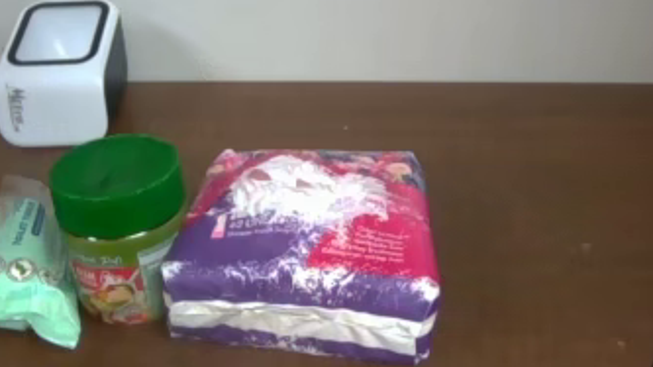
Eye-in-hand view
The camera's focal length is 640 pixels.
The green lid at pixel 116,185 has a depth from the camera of 30.9 cm.
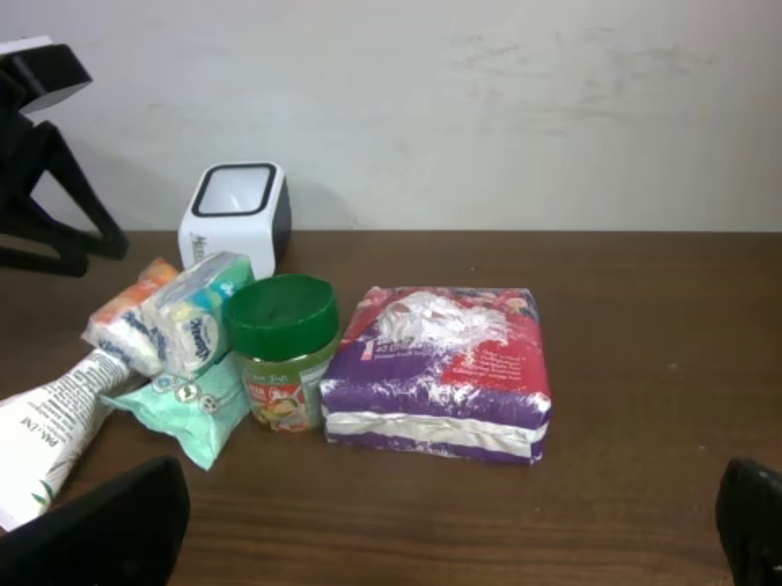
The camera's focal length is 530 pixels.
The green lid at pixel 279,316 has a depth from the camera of 30.9 cm.
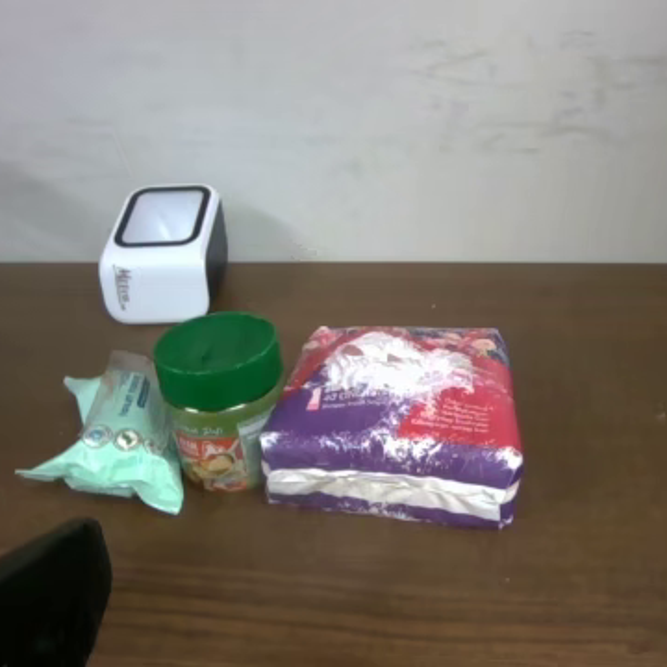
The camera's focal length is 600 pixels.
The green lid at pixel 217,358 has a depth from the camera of 31.0 cm.
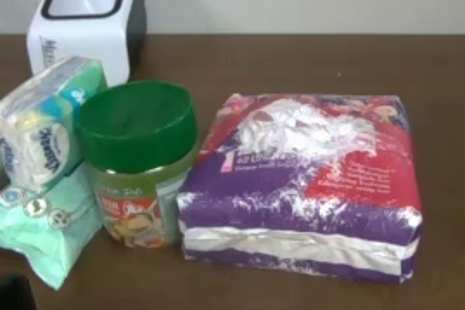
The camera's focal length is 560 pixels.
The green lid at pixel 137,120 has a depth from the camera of 31.4 cm.
